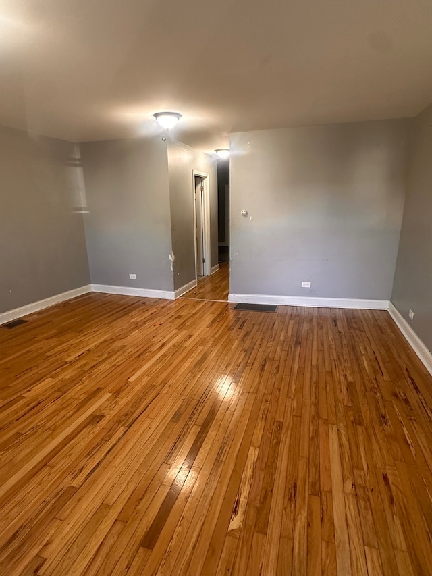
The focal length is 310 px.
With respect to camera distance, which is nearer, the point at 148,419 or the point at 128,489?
the point at 128,489

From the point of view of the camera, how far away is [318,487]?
5.50 ft

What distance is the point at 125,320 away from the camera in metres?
4.25

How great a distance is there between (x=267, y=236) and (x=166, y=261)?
1.69 meters

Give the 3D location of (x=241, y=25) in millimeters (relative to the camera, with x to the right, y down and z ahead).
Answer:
(151, -1530, 1810)

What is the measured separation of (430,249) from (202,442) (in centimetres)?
281

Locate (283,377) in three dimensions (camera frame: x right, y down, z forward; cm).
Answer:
(61, 80, 277)

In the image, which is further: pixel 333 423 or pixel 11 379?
pixel 11 379

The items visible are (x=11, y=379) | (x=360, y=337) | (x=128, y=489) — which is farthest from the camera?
(x=360, y=337)

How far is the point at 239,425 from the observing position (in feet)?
7.13

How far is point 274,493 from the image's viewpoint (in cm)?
165

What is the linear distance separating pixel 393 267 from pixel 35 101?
467 cm

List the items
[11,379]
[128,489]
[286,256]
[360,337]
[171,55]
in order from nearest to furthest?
[128,489] < [171,55] < [11,379] < [360,337] < [286,256]

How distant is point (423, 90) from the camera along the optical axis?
9.51ft

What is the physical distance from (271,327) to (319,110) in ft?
8.41

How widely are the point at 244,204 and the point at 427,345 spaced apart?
2.93 meters

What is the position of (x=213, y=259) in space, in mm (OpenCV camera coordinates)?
(-56, -669, 7332)

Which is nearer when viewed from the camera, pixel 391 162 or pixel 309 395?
pixel 309 395

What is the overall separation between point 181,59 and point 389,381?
3.03 metres

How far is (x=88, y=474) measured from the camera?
1.78 meters

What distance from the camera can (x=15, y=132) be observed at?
4090 mm

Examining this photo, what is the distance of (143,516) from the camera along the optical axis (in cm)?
153

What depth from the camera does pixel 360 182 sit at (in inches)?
165
